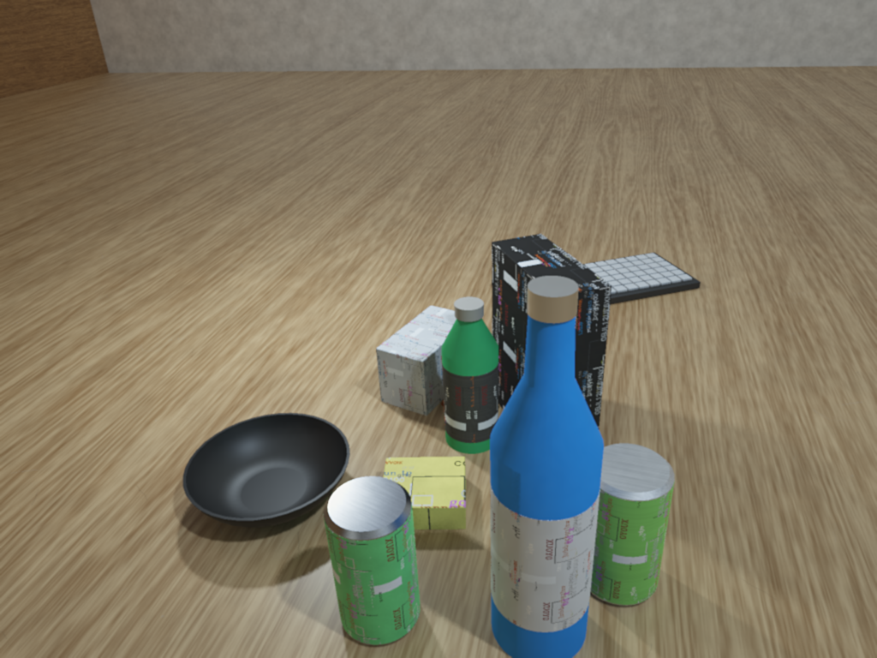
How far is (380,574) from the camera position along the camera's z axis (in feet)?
1.621

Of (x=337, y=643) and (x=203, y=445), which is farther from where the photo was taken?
(x=203, y=445)

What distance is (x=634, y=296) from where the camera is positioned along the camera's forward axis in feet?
3.404

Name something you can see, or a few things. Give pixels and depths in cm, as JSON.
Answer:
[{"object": "bowl", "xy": [266, 469], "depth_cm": 72.1}, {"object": "can", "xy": [630, 523], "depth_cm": 51.0}]

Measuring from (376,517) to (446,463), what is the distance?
0.199 metres

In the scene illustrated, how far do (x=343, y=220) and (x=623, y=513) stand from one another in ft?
3.424

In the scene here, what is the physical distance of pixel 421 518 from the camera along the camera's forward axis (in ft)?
2.080

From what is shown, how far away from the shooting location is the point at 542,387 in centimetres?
41.9

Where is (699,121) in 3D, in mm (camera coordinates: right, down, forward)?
(809, -644, 2094)

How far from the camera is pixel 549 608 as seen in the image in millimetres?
481

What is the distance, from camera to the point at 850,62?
2876 millimetres

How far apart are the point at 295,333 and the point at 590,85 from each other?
2175mm

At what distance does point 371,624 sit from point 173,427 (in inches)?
15.89

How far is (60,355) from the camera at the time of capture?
0.966 m

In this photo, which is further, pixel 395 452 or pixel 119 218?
pixel 119 218

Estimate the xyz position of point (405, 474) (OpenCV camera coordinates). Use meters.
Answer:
(-0.033, 0.144, 0.669)

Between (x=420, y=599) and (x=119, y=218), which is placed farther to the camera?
(x=119, y=218)

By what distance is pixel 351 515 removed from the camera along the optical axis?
49.2 cm
